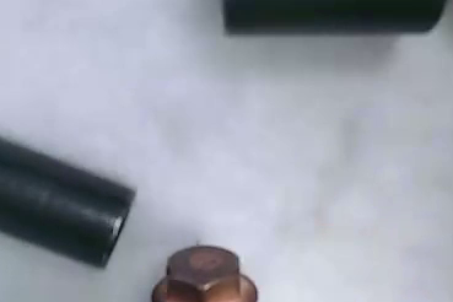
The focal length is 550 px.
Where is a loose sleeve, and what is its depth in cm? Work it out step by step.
Pixel: (27, 193)
Opposite edges: (10, 235), (41, 154)
Apparent size = √((41 - 10)² + (235 - 154)²) = 87 px
Actual size ≈ 1.6 cm
Depth = focal length · actual size / apparent size = 550 · 1.6 / 87 = 10.1 cm
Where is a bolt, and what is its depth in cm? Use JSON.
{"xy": [204, 290], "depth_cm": 10.4}
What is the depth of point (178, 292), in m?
0.107
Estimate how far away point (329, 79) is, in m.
0.104
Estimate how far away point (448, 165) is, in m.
0.111
